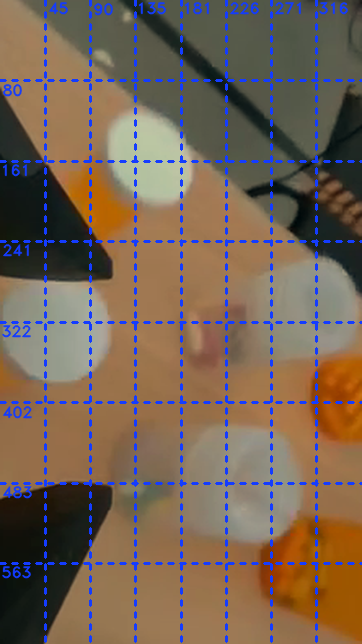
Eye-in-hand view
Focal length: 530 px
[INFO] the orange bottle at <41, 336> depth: 116 millimetres
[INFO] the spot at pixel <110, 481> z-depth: 181 millimetres
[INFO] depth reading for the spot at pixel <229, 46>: 1665 millimetres
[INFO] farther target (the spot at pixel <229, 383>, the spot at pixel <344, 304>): The spot at pixel <229, 383>
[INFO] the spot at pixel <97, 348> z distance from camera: 122 millimetres
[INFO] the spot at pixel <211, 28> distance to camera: 1635 millimetres
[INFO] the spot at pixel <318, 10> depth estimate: 1957 millimetres
